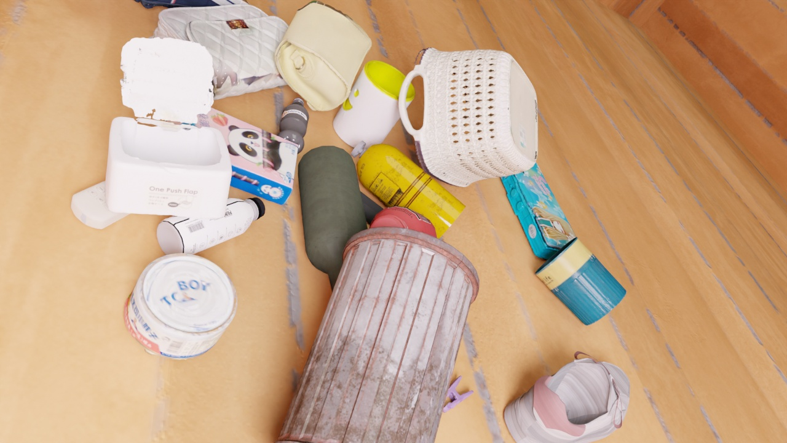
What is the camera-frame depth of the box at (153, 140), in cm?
55.2
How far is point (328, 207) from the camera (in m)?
0.60
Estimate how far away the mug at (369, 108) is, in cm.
82.2
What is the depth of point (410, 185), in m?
0.73
